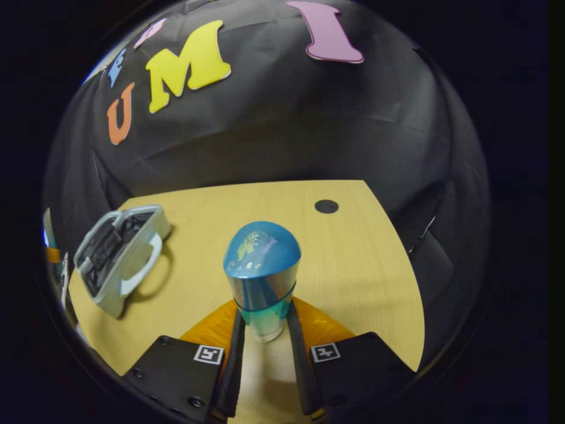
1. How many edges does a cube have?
Twelve edges
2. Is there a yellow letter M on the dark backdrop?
Yes, a yellow letter M is on the dark backdrop.
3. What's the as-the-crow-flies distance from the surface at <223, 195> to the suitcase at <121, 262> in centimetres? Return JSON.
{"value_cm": 36.1}
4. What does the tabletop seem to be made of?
The tabletop seems to be made of light-coloured wood or a wood-effect laminate.
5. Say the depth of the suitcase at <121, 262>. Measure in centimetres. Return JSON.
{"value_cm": 22.8}
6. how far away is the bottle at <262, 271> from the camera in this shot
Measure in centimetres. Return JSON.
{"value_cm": 7.8}
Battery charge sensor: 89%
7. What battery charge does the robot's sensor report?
89%
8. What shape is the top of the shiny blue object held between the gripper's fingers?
A rounded dome
